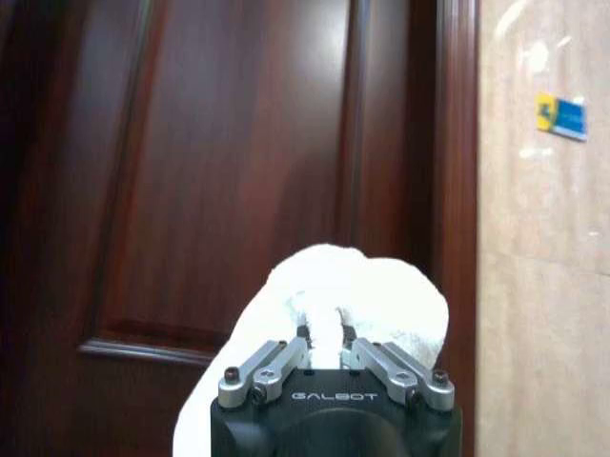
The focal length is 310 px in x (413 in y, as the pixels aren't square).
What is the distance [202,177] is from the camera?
562 millimetres

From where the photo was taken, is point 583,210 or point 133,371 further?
point 583,210

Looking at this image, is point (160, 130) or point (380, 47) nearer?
point (160, 130)

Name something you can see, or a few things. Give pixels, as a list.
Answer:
- towel (357, 295)

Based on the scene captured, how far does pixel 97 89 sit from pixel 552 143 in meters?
0.873

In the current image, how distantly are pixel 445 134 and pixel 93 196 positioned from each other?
2.036 feet

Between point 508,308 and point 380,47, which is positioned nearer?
point 508,308

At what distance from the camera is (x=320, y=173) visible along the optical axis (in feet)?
2.007

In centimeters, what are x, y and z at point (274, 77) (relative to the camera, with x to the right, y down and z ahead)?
(-7.0, -22.9, 61.6)

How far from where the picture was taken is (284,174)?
0.596 metres

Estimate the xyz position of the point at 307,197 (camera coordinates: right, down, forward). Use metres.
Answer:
(-0.003, -0.048, 0.600)

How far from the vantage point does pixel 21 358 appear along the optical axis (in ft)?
1.505

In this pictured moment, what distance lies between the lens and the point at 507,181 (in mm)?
587

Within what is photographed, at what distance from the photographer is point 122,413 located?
483 mm

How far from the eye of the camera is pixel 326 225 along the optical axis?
23.65 inches

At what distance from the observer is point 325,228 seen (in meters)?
0.600

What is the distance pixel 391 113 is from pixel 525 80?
0.901ft

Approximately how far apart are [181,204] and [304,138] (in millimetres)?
249
